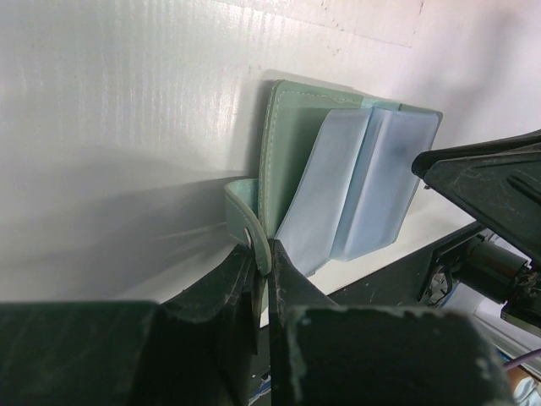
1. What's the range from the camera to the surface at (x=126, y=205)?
The surface at (x=126, y=205) is at a depth of 11.8 centimetres.
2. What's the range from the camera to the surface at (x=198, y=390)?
The surface at (x=198, y=390) is at a depth of 5.0 centimetres.
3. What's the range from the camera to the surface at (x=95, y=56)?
The surface at (x=95, y=56) is at a depth of 9.5 centimetres.
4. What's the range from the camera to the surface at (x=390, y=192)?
The surface at (x=390, y=192) is at a depth of 20.6 centimetres.
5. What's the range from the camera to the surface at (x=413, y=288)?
The surface at (x=413, y=288) is at a depth of 35.7 centimetres.
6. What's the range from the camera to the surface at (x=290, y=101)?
The surface at (x=290, y=101) is at a depth of 13.6 centimetres.
